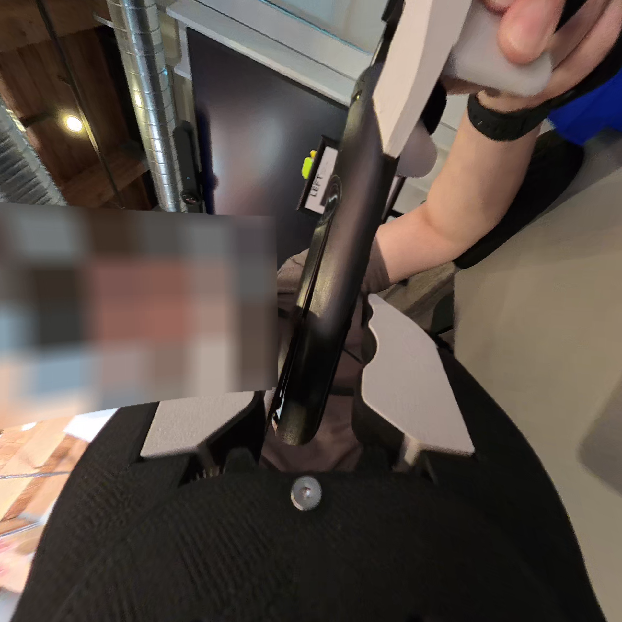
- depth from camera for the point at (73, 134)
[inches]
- It's roughly 97 in from the lens.
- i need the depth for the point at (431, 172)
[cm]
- Approximately 239 cm.
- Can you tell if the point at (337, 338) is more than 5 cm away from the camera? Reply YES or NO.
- YES
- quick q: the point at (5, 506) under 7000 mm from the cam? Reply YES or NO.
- YES
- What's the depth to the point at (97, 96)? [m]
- 2.48 m from the camera.
